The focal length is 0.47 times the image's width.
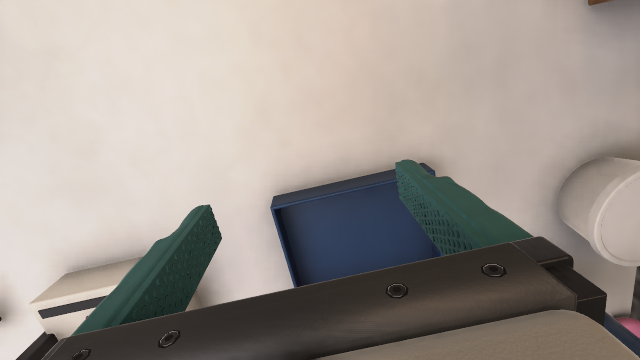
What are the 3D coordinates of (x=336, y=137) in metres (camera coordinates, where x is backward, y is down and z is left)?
(-0.305, -0.042, -0.016)

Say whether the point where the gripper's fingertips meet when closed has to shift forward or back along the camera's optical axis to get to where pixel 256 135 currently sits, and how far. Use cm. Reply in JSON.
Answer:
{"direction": "forward", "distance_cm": 11.5}

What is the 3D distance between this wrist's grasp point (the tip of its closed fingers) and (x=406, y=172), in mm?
61

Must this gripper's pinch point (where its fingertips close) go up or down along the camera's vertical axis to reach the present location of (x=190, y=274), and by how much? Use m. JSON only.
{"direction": "down", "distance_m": 0.031}

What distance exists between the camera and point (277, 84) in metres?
0.286

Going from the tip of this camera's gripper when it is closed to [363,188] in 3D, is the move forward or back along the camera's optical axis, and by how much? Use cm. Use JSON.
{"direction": "forward", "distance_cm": 10.6}

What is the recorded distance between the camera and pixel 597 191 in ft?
0.944

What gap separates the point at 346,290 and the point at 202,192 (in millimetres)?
278

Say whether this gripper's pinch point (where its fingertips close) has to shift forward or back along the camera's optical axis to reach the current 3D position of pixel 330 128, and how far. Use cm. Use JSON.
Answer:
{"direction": "forward", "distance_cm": 11.6}

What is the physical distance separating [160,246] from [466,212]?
12.9cm

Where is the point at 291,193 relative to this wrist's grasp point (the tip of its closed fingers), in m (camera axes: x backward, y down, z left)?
(-0.130, 0.001, 0.021)

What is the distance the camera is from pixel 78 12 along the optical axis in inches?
10.26

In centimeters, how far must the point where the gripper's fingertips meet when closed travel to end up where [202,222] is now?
5.9

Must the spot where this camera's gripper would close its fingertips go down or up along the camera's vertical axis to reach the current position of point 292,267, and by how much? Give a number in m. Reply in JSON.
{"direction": "down", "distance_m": 0.078}

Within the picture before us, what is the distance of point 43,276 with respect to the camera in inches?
13.38

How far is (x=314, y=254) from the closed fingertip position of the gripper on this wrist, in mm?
171

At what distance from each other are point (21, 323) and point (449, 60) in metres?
0.548

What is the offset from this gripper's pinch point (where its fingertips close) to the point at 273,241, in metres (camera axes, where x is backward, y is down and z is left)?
(-0.153, 0.055, 0.043)

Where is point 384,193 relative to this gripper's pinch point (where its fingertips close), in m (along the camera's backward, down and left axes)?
(-0.137, 0.001, -0.076)

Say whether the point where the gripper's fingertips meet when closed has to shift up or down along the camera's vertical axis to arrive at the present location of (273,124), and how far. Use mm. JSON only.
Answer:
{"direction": "up", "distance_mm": 66}
